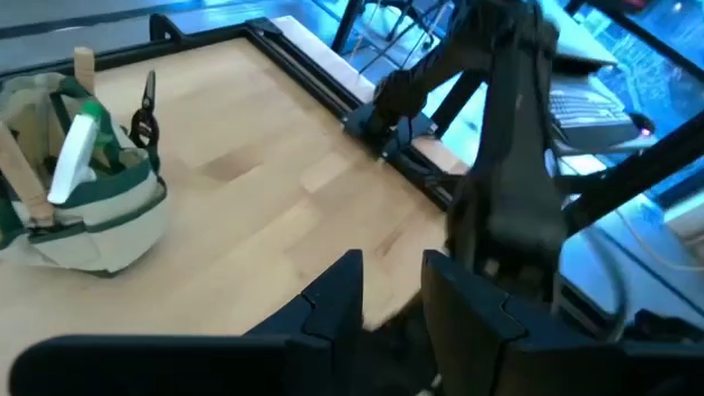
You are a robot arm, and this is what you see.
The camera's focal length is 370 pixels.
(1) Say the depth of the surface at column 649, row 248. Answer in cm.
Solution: 254.5 cm
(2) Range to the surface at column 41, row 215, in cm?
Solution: 32.5 cm
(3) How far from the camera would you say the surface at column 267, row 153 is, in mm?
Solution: 634 mm
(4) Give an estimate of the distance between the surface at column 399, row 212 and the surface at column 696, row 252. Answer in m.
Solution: 3.285 m
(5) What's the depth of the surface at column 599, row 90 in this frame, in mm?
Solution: 1214 mm
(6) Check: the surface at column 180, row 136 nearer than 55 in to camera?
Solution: yes
